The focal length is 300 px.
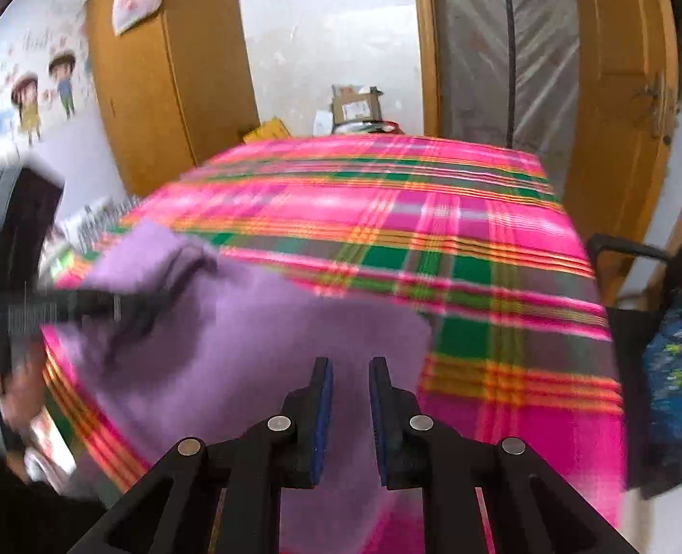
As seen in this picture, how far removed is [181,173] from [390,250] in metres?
1.373

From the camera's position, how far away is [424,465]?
6.0 centimetres

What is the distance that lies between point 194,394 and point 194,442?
0.096 m

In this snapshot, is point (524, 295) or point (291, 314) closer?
point (291, 314)

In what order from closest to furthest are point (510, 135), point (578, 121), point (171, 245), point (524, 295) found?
point (524, 295), point (171, 245), point (578, 121), point (510, 135)

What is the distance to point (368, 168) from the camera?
429 mm

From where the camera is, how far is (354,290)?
226 millimetres

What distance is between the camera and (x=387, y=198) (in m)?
0.343

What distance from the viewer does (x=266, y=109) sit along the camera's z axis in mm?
1507

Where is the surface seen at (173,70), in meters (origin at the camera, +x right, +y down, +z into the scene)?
(-0.740, -0.901, 0.904)

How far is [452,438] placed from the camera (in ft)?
0.207

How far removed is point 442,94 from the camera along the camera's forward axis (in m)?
1.270

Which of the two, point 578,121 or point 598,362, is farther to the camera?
point 578,121

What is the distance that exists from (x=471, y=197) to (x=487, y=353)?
22.9cm

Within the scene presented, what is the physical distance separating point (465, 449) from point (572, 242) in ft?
0.969

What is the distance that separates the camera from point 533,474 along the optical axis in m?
0.046

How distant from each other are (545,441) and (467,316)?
0.102 m

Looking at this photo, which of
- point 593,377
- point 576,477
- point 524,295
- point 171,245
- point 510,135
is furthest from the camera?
point 510,135

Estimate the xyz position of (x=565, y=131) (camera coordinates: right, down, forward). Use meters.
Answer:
(1.224, -0.828, 1.144)

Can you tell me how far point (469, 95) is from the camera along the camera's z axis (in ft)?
4.202

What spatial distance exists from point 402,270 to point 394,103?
1.319 meters

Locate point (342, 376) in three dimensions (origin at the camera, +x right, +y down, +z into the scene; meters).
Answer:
(0.001, 0.046, 0.133)

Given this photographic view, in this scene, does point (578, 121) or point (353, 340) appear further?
point (578, 121)
